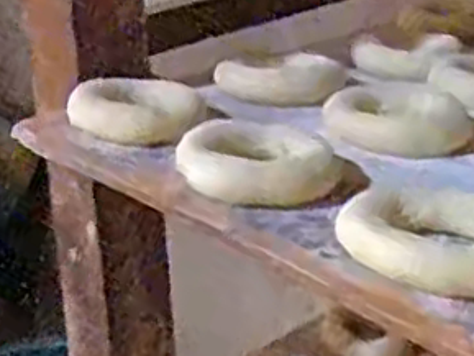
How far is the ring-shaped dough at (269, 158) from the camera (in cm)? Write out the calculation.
Endpoints: (175, 155), (342, 173)
Physical size ≈ 6.7 cm
Size in pixels = √((342 - 175)² + (173 - 155)²) = 168 px
Focal length ≈ 960 px
Depth = focal length · physical size / size in pixels = 960 · 6.7 / 168 = 38.3 cm
